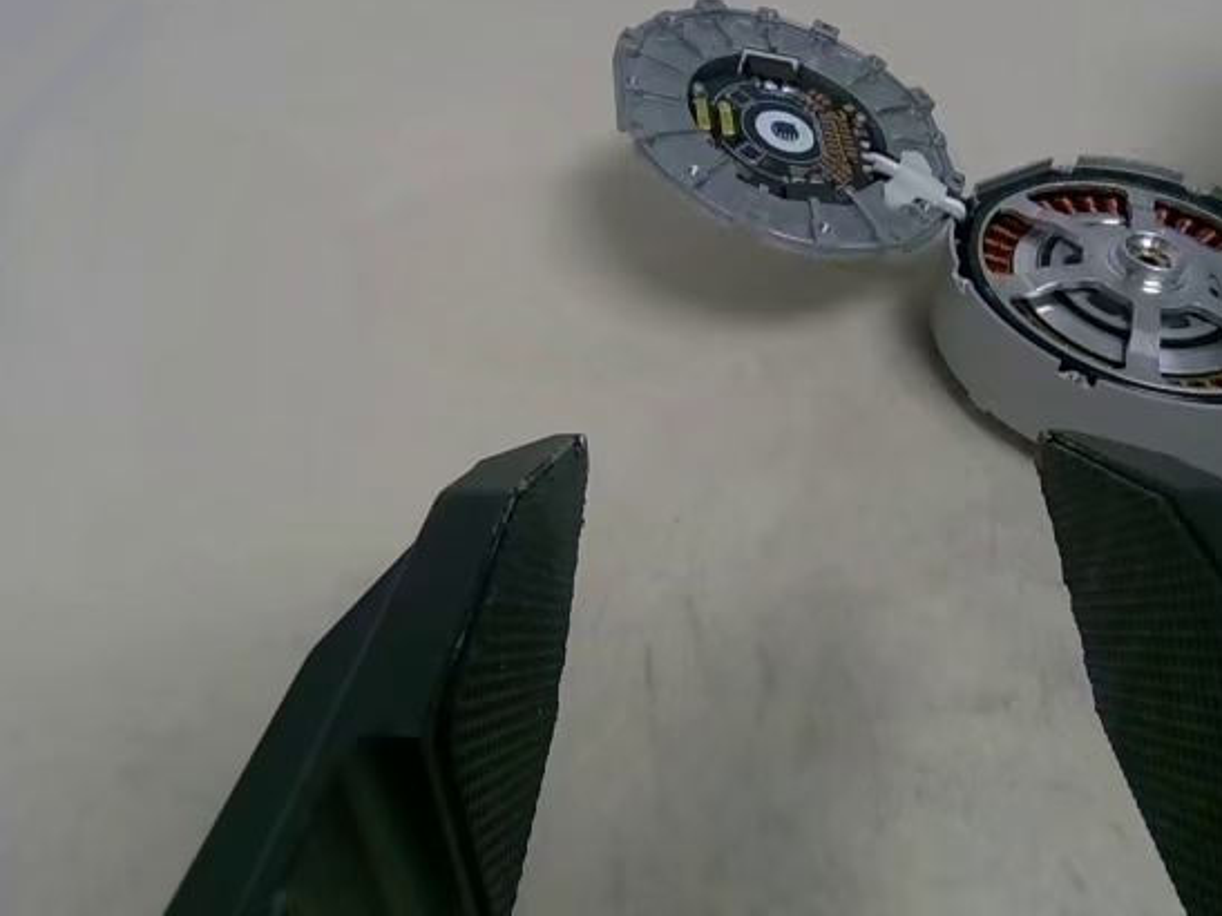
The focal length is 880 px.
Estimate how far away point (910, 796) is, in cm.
13.8
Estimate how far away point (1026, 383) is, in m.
0.19
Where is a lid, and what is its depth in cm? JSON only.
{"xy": [751, 106], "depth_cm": 21.9}
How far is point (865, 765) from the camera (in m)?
0.14
